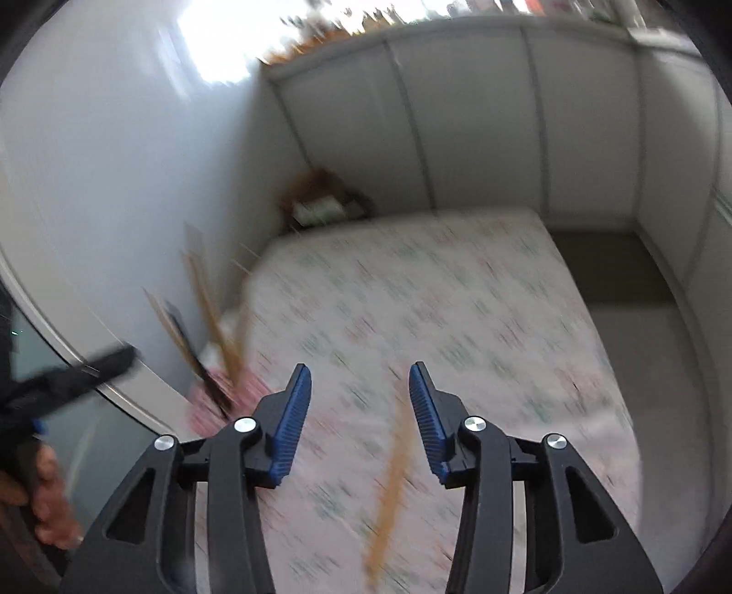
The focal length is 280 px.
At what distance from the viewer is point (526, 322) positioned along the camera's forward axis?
304 mm

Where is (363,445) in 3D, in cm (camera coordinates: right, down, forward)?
(0.2, 14.9, 27.0)

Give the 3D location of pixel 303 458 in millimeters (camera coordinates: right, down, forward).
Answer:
(-64, 173, 275)

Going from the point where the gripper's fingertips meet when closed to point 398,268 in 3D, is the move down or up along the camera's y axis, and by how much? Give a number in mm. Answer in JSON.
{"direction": "up", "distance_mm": 93}

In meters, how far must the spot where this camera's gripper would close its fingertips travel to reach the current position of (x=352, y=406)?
0.20

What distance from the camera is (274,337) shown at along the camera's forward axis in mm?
426

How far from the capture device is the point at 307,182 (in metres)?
0.79

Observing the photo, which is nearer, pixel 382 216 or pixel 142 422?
pixel 142 422

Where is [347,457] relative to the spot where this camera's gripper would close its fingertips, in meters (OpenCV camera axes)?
(-0.016, 0.125, 0.135)

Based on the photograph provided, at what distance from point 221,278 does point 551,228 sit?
3.447 feet

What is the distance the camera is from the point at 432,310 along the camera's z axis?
1.215ft

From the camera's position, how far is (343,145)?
32.72 inches

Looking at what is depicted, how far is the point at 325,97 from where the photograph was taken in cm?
71.2

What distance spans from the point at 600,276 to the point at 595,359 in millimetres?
639

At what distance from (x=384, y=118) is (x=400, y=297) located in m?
0.64

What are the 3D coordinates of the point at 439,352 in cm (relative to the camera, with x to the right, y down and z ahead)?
(9.3, 5.8, 32.2)

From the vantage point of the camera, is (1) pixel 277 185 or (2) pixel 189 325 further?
(1) pixel 277 185

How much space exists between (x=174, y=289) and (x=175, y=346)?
0.390ft

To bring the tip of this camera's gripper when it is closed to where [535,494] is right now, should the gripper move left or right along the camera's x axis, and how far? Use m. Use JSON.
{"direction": "right", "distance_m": 0.050}

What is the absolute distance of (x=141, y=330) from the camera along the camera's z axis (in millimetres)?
416

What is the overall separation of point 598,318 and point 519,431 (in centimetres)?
59.3

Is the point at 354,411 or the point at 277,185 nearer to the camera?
the point at 354,411

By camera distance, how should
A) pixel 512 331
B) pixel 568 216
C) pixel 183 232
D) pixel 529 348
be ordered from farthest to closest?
1. pixel 568 216
2. pixel 183 232
3. pixel 512 331
4. pixel 529 348

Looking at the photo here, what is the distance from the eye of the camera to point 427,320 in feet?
1.18

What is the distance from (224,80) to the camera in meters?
0.52

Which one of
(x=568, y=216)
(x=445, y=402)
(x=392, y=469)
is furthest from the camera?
(x=568, y=216)

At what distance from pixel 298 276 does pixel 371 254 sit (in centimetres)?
14.6
